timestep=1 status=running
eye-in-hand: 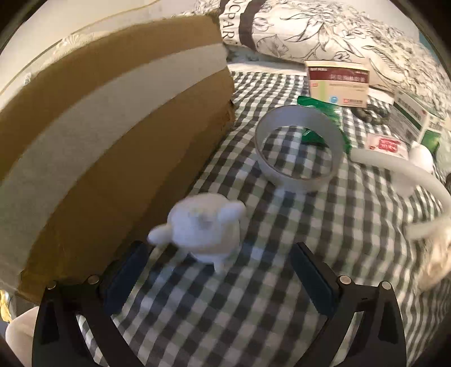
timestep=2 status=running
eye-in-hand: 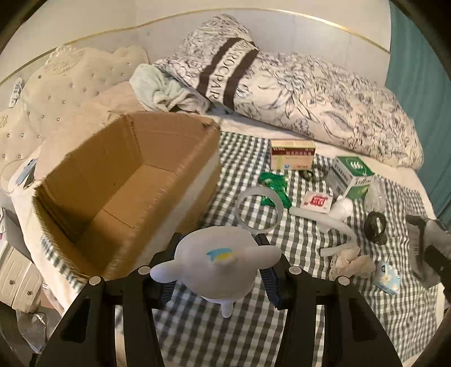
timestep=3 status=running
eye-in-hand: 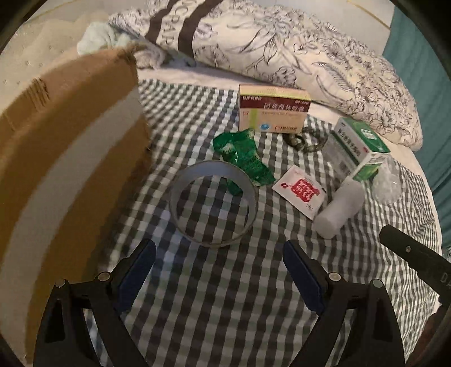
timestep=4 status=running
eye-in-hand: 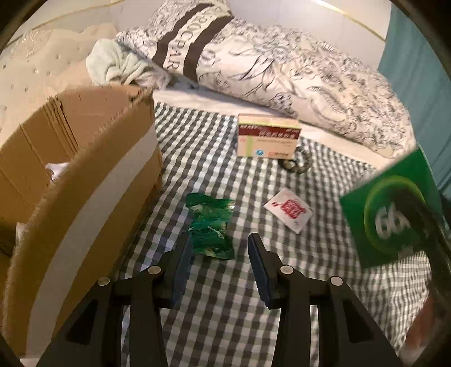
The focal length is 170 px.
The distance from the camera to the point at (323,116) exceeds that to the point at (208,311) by 0.191 m.
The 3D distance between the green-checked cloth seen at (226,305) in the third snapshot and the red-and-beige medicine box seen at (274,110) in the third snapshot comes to 0.245 m.
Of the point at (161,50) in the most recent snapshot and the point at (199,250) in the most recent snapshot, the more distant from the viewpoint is the point at (161,50) in the most recent snapshot.
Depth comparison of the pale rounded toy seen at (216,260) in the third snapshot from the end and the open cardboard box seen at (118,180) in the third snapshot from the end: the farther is the open cardboard box.
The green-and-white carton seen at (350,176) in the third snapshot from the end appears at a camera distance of 0.281 m.
